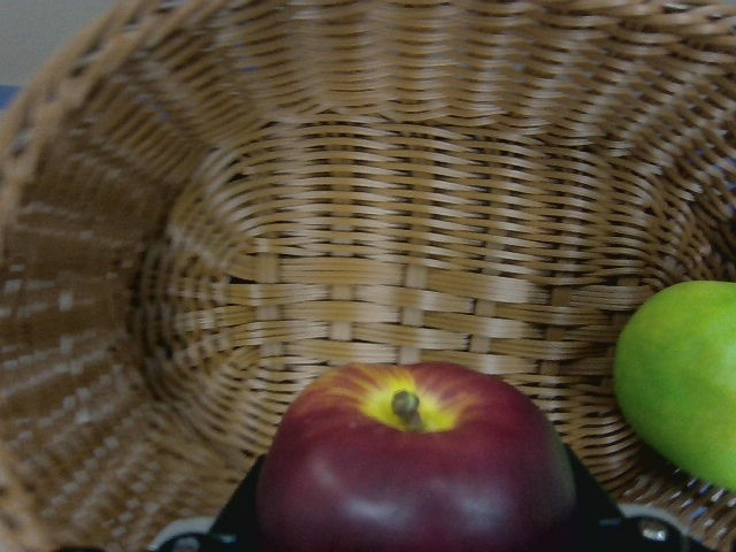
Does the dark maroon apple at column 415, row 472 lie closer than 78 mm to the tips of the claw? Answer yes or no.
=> yes
